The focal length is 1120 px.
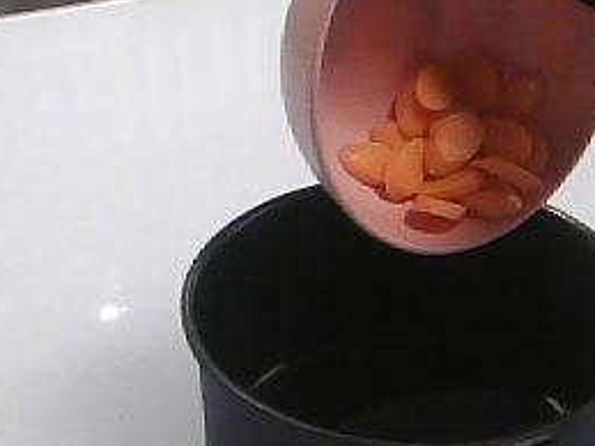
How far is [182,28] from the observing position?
34.48 inches

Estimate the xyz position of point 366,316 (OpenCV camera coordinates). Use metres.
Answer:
(0.031, 0.042, 0.524)

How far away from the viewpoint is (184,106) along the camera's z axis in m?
0.760

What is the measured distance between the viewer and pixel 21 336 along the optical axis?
0.551 m

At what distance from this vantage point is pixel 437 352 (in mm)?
522

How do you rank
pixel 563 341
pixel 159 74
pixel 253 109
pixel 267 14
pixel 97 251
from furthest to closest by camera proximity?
pixel 267 14 > pixel 159 74 > pixel 253 109 > pixel 97 251 > pixel 563 341

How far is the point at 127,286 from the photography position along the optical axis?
58.5cm

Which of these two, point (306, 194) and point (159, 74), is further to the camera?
point (159, 74)

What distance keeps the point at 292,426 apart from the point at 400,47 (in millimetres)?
142

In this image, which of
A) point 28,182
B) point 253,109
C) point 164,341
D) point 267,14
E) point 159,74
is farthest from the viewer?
point 267,14

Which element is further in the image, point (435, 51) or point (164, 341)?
point (164, 341)

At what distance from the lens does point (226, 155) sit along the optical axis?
0.703m

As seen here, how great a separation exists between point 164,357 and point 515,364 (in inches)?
6.30

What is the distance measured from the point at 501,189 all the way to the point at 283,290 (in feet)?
0.429

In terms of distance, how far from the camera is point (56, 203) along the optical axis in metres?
0.658

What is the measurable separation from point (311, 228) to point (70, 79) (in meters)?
0.372

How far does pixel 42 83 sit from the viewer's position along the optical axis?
798 mm

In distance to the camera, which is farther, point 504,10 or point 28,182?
point 28,182

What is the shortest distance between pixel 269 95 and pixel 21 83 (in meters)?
0.181

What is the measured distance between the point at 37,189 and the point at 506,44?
0.352 metres

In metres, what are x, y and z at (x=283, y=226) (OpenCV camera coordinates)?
(-0.006, 0.001, 0.484)

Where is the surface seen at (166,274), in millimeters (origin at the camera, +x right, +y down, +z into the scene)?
(-69, 27, 592)

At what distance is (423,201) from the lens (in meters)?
0.397
